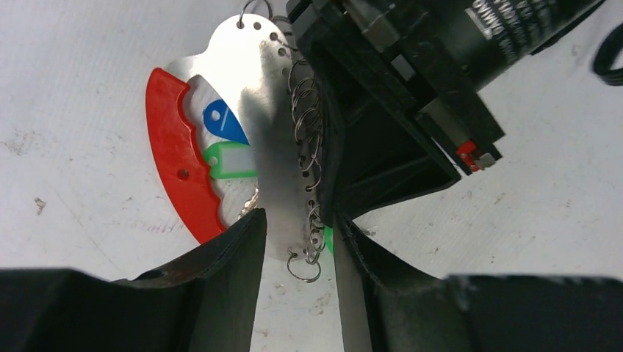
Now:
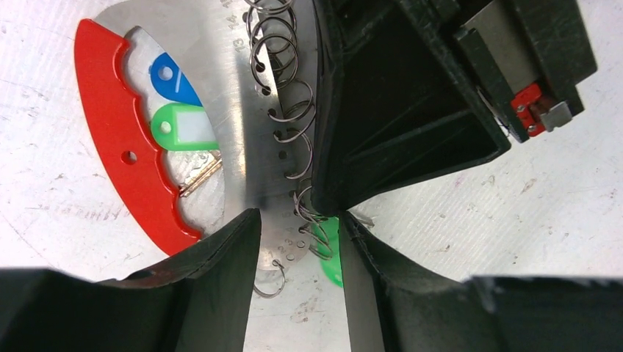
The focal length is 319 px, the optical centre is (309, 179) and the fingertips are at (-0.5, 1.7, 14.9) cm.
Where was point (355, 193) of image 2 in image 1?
[353, 210]
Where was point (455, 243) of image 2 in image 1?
[443, 246]
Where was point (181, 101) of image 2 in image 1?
[226, 138]
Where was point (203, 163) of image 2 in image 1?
[242, 185]
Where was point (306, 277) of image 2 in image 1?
[322, 276]
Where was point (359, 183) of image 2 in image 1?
[356, 203]
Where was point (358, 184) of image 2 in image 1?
[355, 204]
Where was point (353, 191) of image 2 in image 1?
[351, 208]
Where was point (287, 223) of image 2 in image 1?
[304, 225]
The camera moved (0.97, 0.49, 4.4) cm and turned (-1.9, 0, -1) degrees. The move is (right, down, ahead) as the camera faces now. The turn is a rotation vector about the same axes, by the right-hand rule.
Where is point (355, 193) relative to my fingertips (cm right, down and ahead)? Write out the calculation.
Same point in image 1: (353, 210)
Lens distortion: small
Without the rotation = (353, 210) rotated by (1.9, 0, 1) degrees = (352, 200)
Disparity in y = 200 − 193 = 7 px, too small to triangulate
Estimated depth ≈ 13.5 cm
Right of the camera = (x − centre x) × depth / focal length = (355 − 309) × 13.5 / 319 = 1.9 cm
Down from the camera = (y − centre y) × depth / focal length = (193 − 179) × 13.5 / 319 = 0.6 cm
Offset = (right, down, depth) − fingertips = (1.9, 0.6, 13.5) − (-0.5, 1.7, 14.9) = (2.4, -1.1, -1.4) cm
Between the fingers? maybe
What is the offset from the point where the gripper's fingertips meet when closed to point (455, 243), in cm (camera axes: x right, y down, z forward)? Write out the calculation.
Same point in image 1: (443, 246)
Lens distortion: small
Without the rotation = (443, 246) rotated by (1.9, 0, 1) degrees = (441, 237)
Disparity in x = 441 − 455 = -14 px
Pixels from centre = 441 − 309 = 132 px
Depth = (focal length × move right − pixels from centre × move ahead) / disparity = (319 × 0.97 − 132 × 4.4) / (-14) = (309.43 − 580.8) / (-14) = -271.37 / (-14) = 19.4 cm
Right of the camera = (x − centre x) × depth / focal length = (455 − 309) × 19.4 / 319 = 8.9 cm
Down from the camera = (y − centre y) × depth / focal length = (243 − 179) × 19.4 / 319 = 3.9 cm
Offset = (right, down, depth) − fingertips = (8.9, 3.9, 19.4) − (-0.5, 1.7, 14.9) = (9.4, 2.2, 4.5) cm
Between the fingers? no
